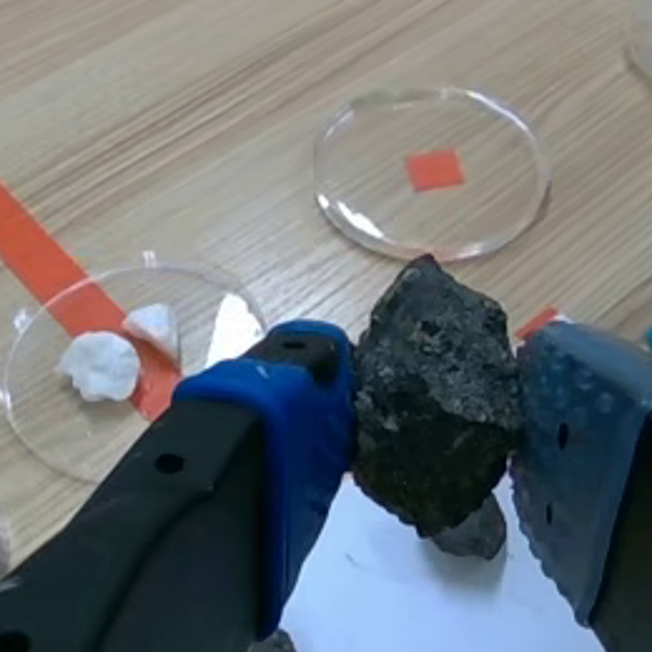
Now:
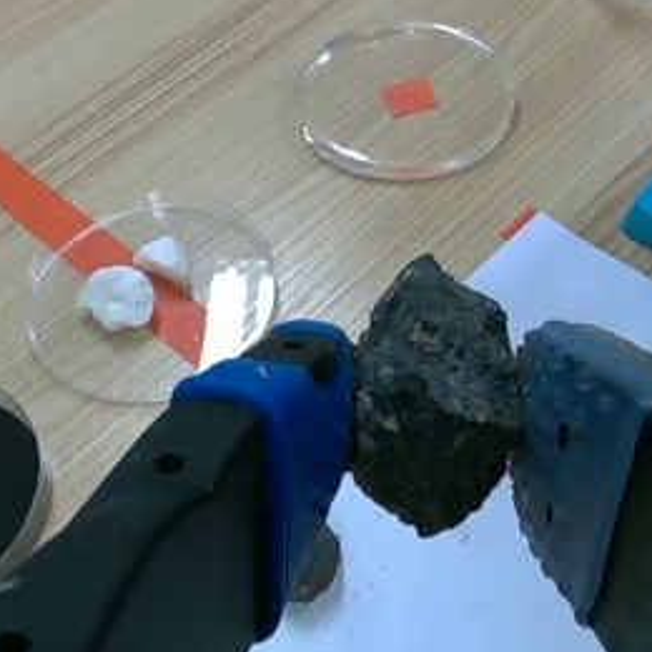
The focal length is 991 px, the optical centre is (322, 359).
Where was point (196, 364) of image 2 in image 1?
hidden
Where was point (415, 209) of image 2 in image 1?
hidden
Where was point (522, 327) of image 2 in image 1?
hidden
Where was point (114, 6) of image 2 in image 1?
[136, 36]
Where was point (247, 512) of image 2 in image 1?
on the gripper
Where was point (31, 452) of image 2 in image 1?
out of view
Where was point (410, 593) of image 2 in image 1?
out of view
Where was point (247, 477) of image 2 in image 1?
on the gripper
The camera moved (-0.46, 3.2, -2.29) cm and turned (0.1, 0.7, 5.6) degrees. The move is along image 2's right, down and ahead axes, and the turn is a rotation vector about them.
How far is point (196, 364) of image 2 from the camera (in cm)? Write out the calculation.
Same point in image 1: hidden, so can't triangulate
Estimated depth ≈ 34.1 cm
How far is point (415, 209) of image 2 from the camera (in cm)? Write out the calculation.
Same point in image 1: hidden, so can't triangulate
Estimated depth ≈ 37.8 cm
